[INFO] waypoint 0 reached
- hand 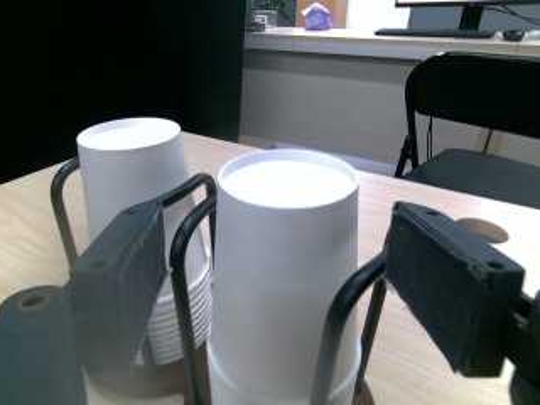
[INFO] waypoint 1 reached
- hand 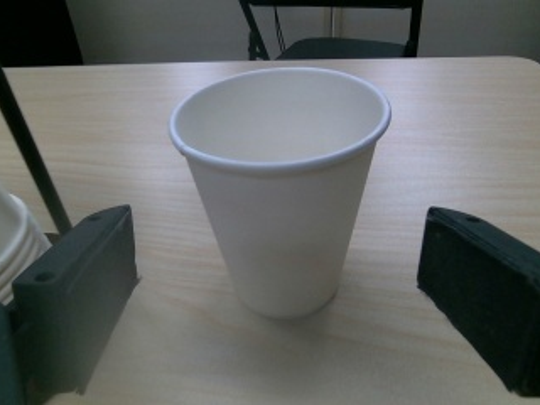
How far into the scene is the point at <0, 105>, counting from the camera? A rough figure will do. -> 5 inches
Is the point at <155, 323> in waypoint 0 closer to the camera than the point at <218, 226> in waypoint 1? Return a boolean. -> false
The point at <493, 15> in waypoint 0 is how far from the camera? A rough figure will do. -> 65 inches
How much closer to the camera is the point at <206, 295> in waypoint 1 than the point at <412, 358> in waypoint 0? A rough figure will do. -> 3 inches
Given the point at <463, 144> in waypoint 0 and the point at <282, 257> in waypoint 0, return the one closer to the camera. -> the point at <282, 257> in waypoint 0
